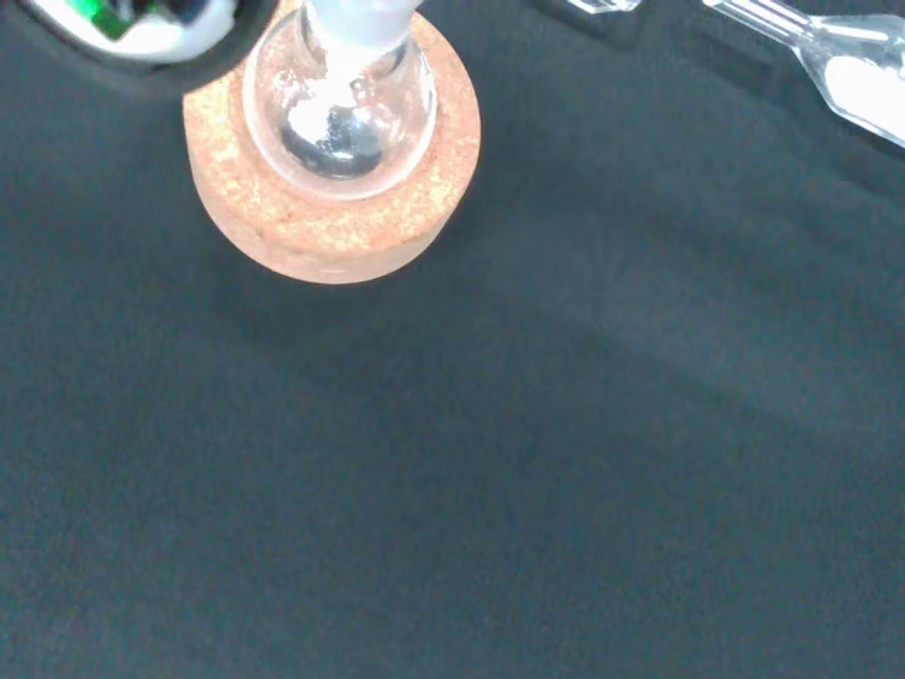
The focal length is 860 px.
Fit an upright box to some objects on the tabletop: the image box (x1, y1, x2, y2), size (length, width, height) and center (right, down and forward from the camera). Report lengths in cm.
round cork stand: [184, 14, 481, 284]; [7.8, 5.8, 3.1]; [-3.0, -4.6, 24.2] cm

